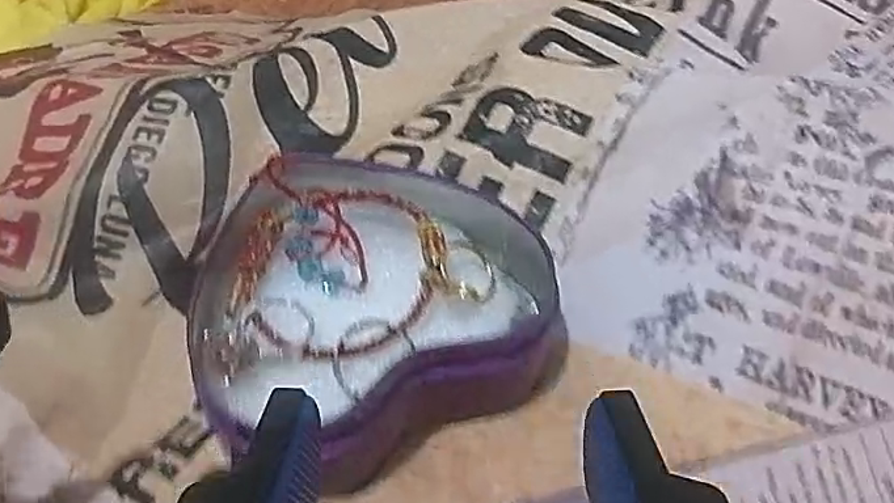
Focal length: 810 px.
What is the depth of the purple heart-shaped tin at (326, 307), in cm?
23.2
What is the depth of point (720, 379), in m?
0.216
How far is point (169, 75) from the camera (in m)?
0.333
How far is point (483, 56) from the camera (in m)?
0.319
